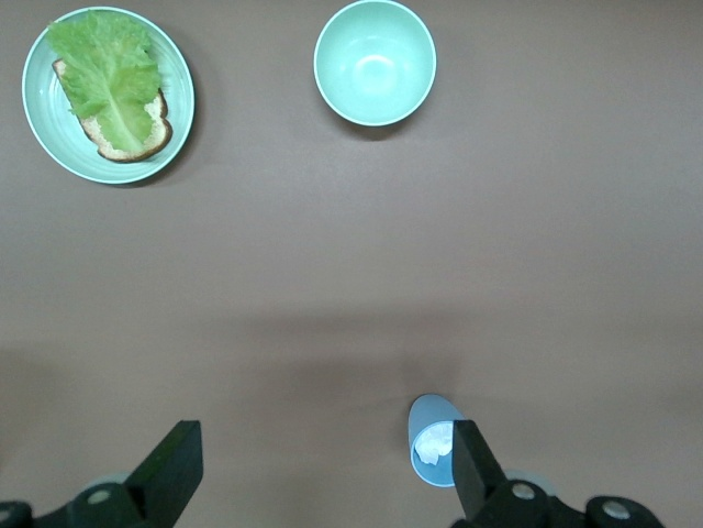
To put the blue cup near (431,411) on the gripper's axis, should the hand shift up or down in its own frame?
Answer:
Down.
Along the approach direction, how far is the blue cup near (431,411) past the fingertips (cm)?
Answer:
33.7cm.
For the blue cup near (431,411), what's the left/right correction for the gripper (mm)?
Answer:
Right 102mm.
